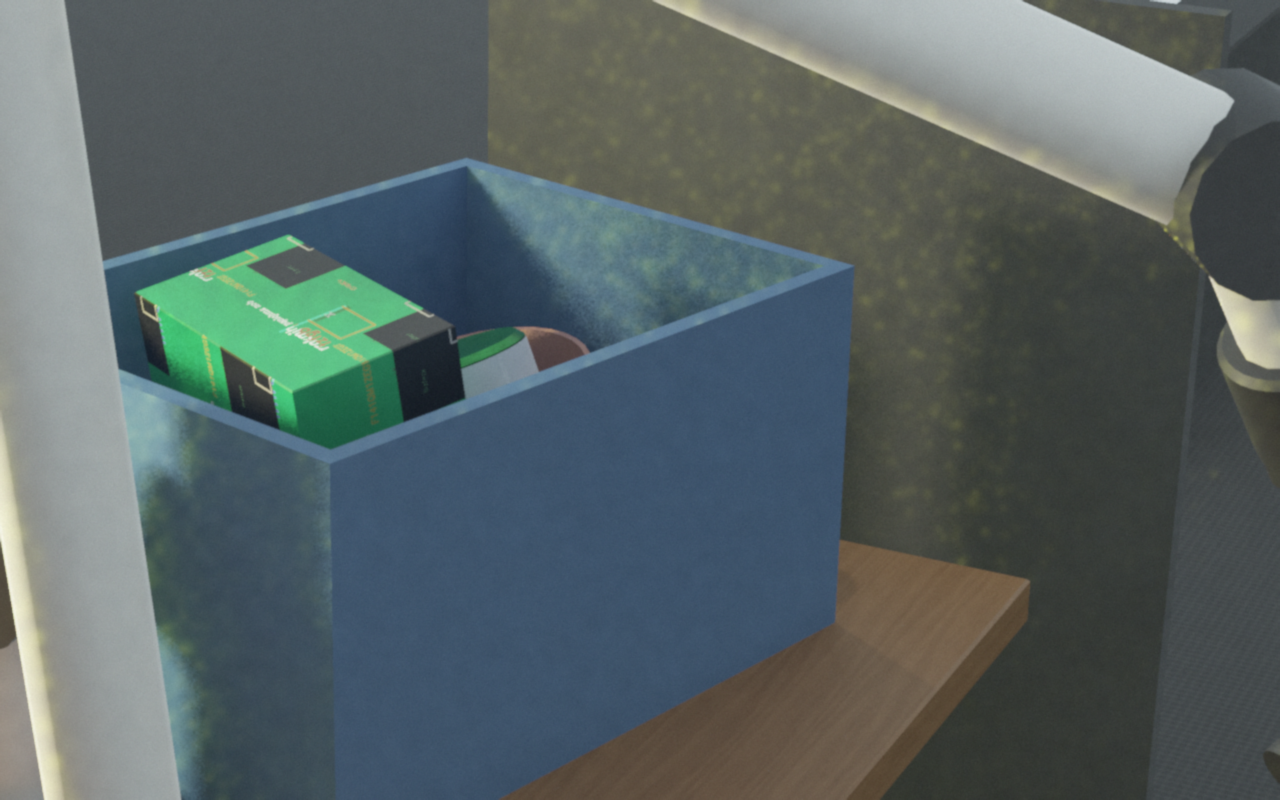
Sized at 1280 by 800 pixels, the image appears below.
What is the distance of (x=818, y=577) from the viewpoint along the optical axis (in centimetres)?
160.6

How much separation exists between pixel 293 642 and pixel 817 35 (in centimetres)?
47.5

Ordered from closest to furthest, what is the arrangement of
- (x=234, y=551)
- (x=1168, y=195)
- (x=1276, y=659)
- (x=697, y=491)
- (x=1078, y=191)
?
1. (x=1168, y=195)
2. (x=234, y=551)
3. (x=697, y=491)
4. (x=1078, y=191)
5. (x=1276, y=659)

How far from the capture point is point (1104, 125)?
994 mm

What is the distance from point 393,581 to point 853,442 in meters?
0.809

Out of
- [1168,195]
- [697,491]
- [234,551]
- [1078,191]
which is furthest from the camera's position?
[1078,191]

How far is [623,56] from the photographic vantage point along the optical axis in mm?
2061

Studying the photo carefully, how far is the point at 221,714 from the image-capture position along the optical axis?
137.3 centimetres

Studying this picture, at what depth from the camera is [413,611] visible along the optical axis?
1339 millimetres

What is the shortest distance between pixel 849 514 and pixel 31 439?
1.143m

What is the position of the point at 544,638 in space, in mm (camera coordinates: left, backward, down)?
(49, -1423, 122)

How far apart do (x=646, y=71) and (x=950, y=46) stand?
1.086 meters

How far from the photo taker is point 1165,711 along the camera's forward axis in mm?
2989

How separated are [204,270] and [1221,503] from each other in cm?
224.4

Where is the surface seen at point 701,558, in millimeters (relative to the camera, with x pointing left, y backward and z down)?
(-33, -1512, 86)

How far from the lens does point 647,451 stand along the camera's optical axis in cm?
145.0

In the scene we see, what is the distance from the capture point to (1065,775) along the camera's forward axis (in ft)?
6.865

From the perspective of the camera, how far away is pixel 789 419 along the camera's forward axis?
1.542 meters

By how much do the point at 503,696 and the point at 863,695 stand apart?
23.7 cm

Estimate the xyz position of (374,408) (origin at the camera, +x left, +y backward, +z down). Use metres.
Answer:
(0.134, -1.407, 0.004)

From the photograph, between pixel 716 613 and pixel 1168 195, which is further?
pixel 716 613

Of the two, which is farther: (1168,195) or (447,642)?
(447,642)

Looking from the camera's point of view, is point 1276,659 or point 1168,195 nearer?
point 1168,195
